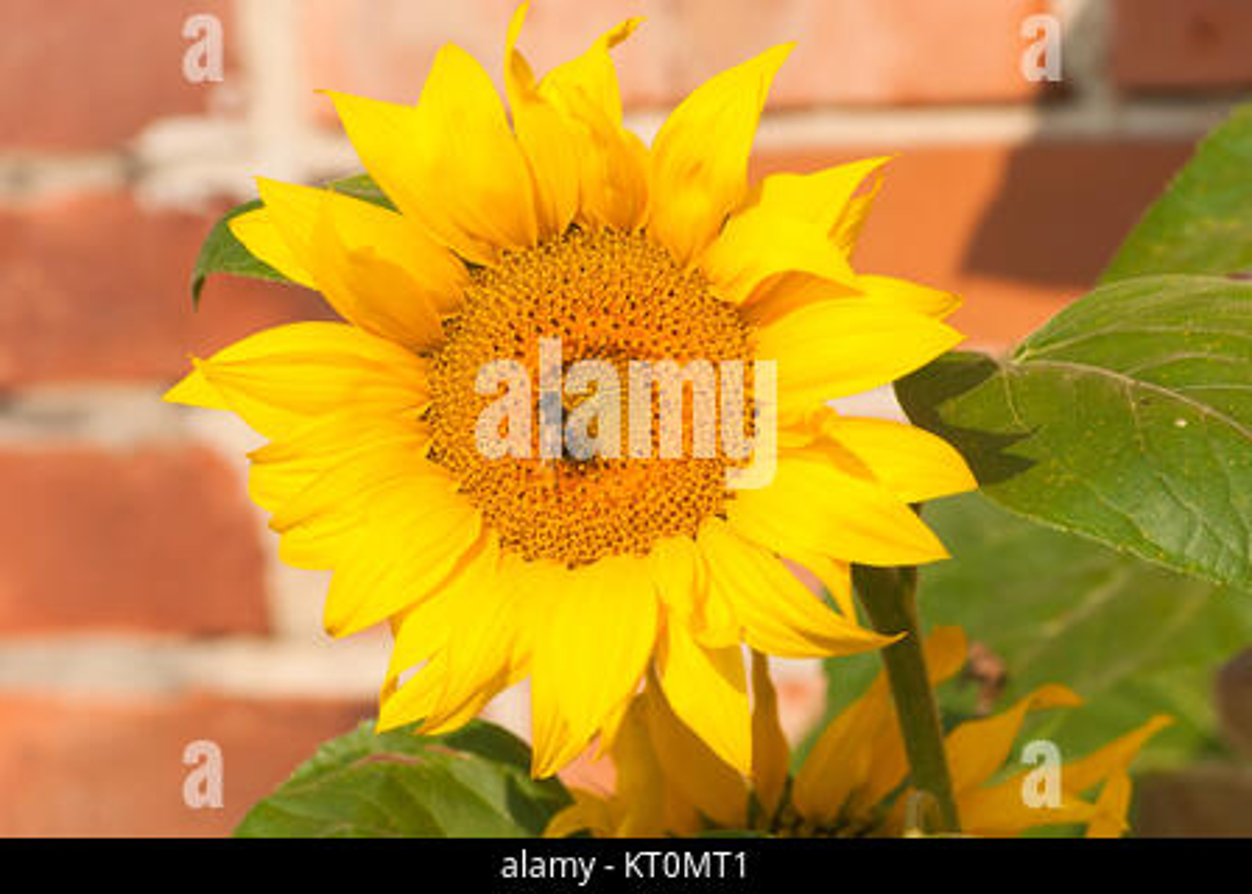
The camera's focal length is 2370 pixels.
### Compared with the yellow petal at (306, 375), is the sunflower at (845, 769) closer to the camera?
No.

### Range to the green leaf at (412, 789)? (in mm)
554

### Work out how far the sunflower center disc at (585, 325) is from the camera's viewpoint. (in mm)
501

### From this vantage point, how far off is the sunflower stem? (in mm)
506

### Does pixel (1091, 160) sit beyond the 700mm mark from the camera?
Yes.

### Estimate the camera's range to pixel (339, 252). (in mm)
473

